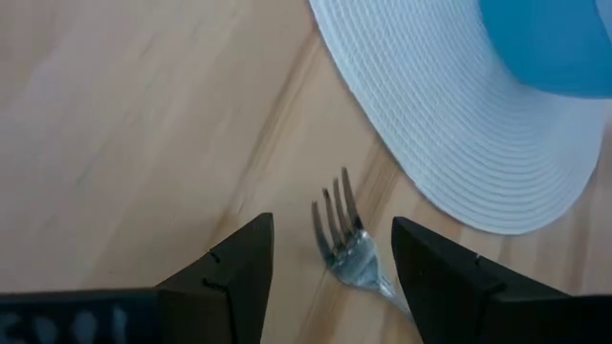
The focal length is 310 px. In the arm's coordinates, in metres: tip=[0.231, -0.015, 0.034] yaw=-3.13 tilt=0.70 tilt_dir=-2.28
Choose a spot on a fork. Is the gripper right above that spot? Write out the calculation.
Fork: at (341, 240)
Going straight down, the gripper lands at: (292, 230)
Gap right in the picture ≈ 0.028 m
Gap up in the picture ≈ -0.005 m
Picture right, in the arm's axes = (cos(yaw), sin(yaw)) = (cos(-3.13), sin(-3.13)) = (-1.000, -0.012)
Picture up, in the arm's axes = (-sin(yaw), cos(yaw)) = (0.012, -1.000)
Move = gap right × picture right + gap up × picture up = 0.028 × (-1.000, -0.012) + (-0.005) × (0.012, -1.000) = (-0.028, 0.005) m
Goal = tip + move = (0.231, -0.015) + (-0.028, 0.005) = (0.203, -0.010) m
Distance to move = √((-0.028)² + 0.005²) = 0.028 m
Lined up (within 0.02 m)? 0.028 ≥ 0.02, so no
